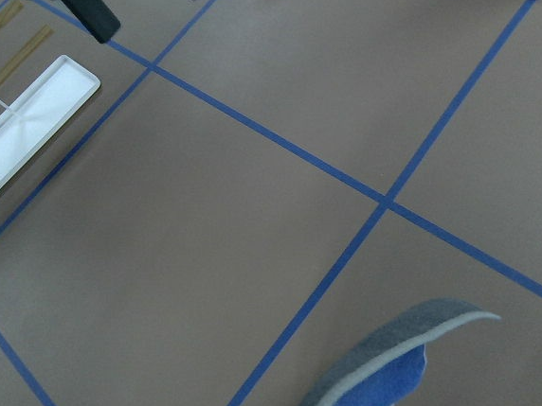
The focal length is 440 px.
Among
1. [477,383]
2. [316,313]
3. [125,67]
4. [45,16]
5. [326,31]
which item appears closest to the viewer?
[477,383]

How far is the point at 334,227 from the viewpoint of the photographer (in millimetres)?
480

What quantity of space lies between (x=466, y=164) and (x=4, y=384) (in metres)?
0.578

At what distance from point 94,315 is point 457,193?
42.8 centimetres

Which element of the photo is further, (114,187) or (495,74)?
(114,187)

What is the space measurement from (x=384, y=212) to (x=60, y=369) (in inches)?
15.86

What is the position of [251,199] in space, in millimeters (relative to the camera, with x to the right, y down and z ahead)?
(-23, -5, 520)

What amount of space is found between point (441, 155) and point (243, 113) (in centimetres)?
25.0

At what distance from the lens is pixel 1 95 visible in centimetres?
70.9

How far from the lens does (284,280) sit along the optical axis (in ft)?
1.541

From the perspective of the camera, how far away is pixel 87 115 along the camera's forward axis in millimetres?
642

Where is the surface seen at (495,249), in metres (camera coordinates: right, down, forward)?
(0.219, 0.045, 0.432)

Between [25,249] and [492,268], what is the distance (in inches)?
21.93

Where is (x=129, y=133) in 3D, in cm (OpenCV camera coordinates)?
(-19.8, -9.7, 60.8)

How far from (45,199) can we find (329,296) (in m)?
0.410

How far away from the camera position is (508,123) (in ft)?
1.577

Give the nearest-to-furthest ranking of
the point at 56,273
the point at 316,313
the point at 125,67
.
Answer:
the point at 316,313 < the point at 56,273 < the point at 125,67

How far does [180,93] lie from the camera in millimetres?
616

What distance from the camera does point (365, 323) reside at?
17.04 inches

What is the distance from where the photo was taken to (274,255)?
484 millimetres

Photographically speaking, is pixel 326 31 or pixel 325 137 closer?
pixel 325 137

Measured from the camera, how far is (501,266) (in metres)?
0.424

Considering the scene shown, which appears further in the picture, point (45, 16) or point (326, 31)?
point (45, 16)
